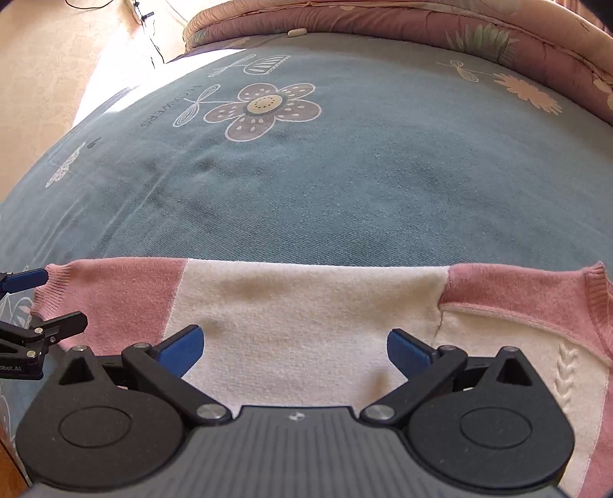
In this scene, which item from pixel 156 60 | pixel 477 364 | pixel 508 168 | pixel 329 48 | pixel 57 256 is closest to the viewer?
pixel 477 364

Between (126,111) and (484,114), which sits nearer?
(484,114)

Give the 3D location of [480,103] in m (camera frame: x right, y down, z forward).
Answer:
(0.264, -0.229, 0.297)

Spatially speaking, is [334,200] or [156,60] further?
[156,60]

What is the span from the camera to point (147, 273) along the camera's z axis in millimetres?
216

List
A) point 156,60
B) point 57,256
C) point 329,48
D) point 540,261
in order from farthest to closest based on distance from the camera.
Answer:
point 156,60
point 329,48
point 57,256
point 540,261

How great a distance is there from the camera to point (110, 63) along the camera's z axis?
966 mm

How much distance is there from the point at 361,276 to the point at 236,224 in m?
0.115

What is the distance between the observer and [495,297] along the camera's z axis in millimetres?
157

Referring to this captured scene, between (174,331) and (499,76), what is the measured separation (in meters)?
0.650

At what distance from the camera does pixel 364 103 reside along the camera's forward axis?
0.315 metres

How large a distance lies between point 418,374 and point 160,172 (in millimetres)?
340

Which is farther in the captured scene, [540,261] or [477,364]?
[540,261]

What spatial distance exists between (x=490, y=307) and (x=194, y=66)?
79.9 cm

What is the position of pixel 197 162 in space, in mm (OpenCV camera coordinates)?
(-115, -117, 304)

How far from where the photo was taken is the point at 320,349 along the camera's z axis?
0.163 m

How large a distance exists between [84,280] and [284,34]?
796 millimetres

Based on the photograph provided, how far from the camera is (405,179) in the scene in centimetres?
23.3

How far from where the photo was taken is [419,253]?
19.2 centimetres

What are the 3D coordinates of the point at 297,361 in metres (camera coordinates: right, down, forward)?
(0.001, 0.058, 0.161)

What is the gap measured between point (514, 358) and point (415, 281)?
105 millimetres

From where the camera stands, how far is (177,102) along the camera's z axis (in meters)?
0.430

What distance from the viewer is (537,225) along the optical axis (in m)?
0.185
